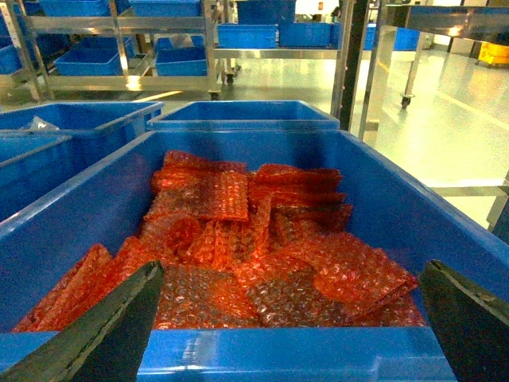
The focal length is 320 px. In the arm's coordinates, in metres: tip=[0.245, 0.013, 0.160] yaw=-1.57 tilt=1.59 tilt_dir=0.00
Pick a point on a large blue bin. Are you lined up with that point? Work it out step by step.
Large blue bin: at (312, 358)
Spot straight below the gripper: (282, 361)
Gap right in the picture ~ 0.011 m
Gap up in the picture ~ 0.001 m
Picture right, in the arm's axes = (cos(yaw), sin(yaw)) = (cos(-1.57), sin(-1.57)) = (0.001, -1.000)
Picture up, in the arm's axes = (-sin(yaw), cos(yaw)) = (1.000, 0.001)
Move = gap right * picture right + gap up * picture up = 0.011 * (0.001, -1.000) + 0.001 * (1.000, 0.001) = (0.001, -0.011) m
Goal = tip + move = (0.245, 0.013) + (0.001, -0.011) = (0.246, 0.002) m
Distance to move = sqrt(0.001**2 + (-0.011)**2) = 0.011 m
Lined up (within 0.02 m)? 0.011 < 0.02, so yes
